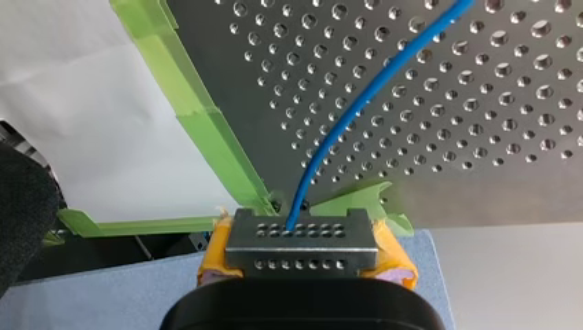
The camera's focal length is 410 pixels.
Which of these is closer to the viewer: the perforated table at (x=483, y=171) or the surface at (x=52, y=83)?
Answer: The perforated table at (x=483, y=171)
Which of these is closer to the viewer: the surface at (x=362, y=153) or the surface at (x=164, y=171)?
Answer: The surface at (x=362, y=153)
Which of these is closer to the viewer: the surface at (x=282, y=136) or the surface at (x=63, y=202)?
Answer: The surface at (x=282, y=136)
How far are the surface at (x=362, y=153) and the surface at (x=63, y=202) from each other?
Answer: 407mm
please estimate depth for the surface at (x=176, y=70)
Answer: 310mm
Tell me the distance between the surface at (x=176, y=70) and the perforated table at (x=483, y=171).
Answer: 235mm
